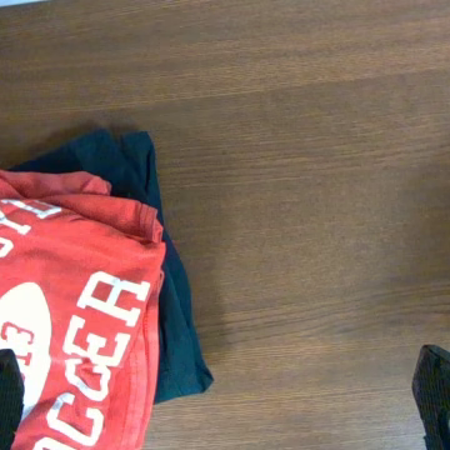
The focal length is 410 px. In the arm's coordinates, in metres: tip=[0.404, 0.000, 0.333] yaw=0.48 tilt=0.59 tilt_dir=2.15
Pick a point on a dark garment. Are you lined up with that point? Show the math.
Dark garment: pixel (133, 163)
Spot straight below the gripper: (239, 300)
Gap right in the image ≈ -0.113 m
Gap up in the image ≈ 0.144 m
Image right, in the arm's axes = (cos(yaw), sin(yaw)) = (cos(0.48), sin(0.48)) = (0.887, 0.462)
Image up, in the arm's axes = (-sin(yaw), cos(yaw)) = (-0.462, 0.887)
Move = gap right × image right + gap up × image up = -0.113 × (0.887, 0.462) + 0.144 × (-0.462, 0.887) = (-0.167, 0.076) m
Target = tip + move = (0.404, 0.000) + (-0.167, 0.076) = (0.237, 0.076) m
Length of the move = √((-0.167)² + 0.076²) = 0.183 m
Lined up (within 0.02 m)? 0.183 ≥ 0.02, so no
